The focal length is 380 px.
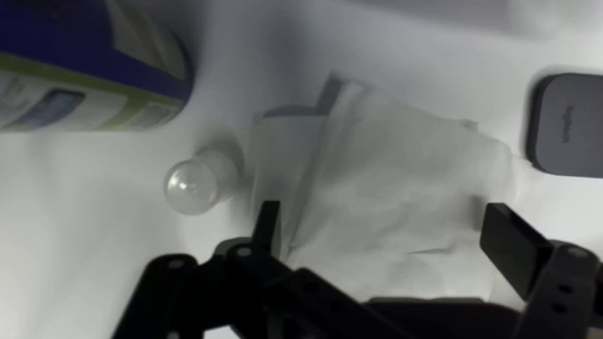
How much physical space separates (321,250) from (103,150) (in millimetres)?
112

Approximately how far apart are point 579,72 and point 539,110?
28 millimetres

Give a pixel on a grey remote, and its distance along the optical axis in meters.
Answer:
[585, 125], 0.169 meters

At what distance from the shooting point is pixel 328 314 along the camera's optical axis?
0.270 ft

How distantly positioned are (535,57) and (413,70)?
57 millimetres

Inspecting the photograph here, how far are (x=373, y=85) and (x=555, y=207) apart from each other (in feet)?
0.350

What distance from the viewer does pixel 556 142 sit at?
169 mm

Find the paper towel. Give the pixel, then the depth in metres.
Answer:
[389,166], 0.177 metres

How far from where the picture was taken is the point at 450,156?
176 mm

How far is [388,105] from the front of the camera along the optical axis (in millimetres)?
174

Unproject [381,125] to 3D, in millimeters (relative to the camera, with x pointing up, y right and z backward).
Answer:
(21, 37, -175)

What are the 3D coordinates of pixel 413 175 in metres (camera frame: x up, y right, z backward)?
(-0.003, 0.053, -0.177)

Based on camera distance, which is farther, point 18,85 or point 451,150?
point 451,150

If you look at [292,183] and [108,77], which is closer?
[108,77]

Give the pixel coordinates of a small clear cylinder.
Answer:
(193,187)

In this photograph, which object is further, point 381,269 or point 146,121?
point 381,269

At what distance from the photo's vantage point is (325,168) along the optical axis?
17.8 centimetres

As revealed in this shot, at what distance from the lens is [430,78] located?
0.568 ft

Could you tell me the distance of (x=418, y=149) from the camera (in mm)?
176

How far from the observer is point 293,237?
181mm
